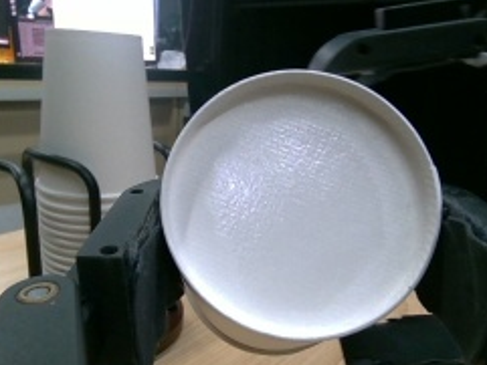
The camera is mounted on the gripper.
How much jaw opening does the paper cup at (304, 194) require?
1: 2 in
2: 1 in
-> 1: 2 in
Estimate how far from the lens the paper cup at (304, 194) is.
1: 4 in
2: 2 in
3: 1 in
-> 1: 4 in
